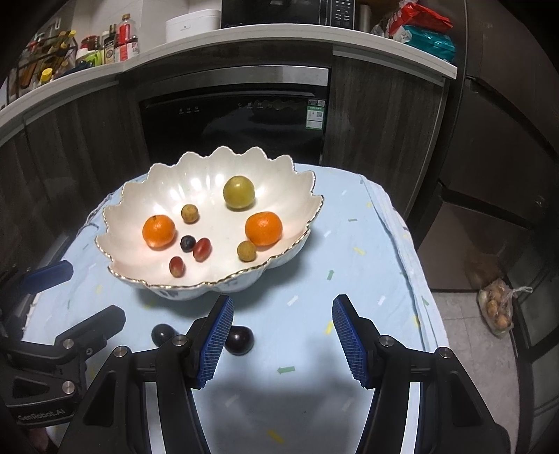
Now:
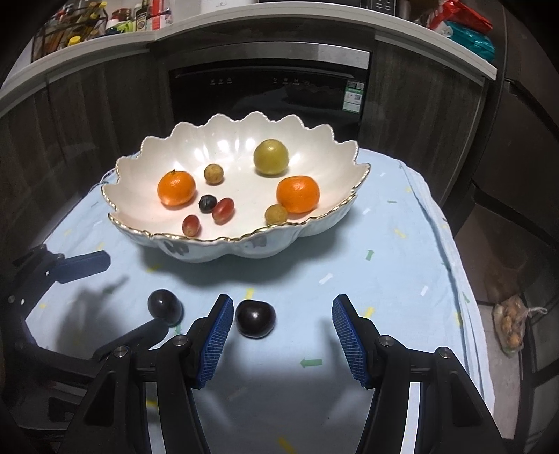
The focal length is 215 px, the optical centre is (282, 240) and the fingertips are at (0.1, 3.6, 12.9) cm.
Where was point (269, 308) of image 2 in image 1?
[247, 330]
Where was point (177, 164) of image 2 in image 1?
[157, 206]
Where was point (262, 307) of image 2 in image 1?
[242, 330]
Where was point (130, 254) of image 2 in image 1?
[128, 295]
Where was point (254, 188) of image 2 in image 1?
[227, 224]
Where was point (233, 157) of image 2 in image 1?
[206, 193]
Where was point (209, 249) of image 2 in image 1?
[194, 291]
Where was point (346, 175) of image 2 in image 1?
[305, 206]
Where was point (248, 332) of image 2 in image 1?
[232, 351]
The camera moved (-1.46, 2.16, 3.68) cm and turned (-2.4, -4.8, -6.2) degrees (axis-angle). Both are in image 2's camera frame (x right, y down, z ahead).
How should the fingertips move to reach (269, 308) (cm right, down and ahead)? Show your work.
Match in image 1: (247, 330)
Lens distortion: too large to triangulate
Depth ≈ 13.8 cm
Right of the camera ≈ -0.9 cm
Down from the camera ≈ 4.5 cm
From the fingertips = (right, down, depth) − fingertips = (-0.9, 4.5, 13.8) − (0.1, 3.6, 12.9) = (-1.0, 0.9, 0.9) cm
Would closing now pinch that exact spot? maybe
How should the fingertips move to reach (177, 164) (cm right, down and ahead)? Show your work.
Match in image 1: (157, 206)
Lens distortion: too large to triangulate
Depth ≈ 26.9 cm
Right of the camera ≈ -15.1 cm
Down from the camera ≈ -10.9 cm
From the fingertips = (right, down, depth) − fingertips = (-15.1, -10.9, 26.9) − (0.1, 3.6, 12.9) = (-15.2, -14.5, 14.0) cm
Would closing now pinch that exact spot? no
